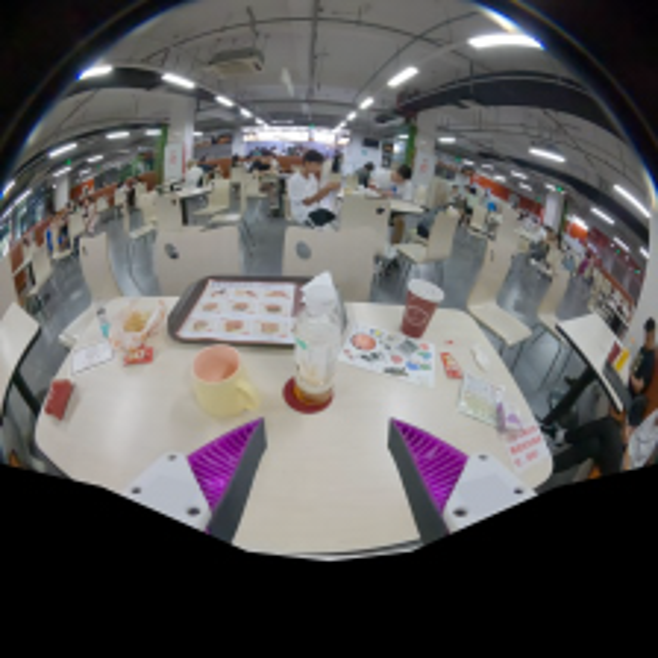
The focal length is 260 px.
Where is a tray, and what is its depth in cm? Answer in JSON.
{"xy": [189, 304], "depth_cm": 60.7}
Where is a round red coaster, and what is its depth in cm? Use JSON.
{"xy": [289, 392], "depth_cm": 44.9}
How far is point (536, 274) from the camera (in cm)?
410.2
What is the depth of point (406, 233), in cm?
270.2
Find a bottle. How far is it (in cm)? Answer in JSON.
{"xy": [318, 333], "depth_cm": 34.2}
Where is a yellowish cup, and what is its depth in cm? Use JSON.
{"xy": [221, 389], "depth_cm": 34.6}
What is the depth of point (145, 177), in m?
4.800
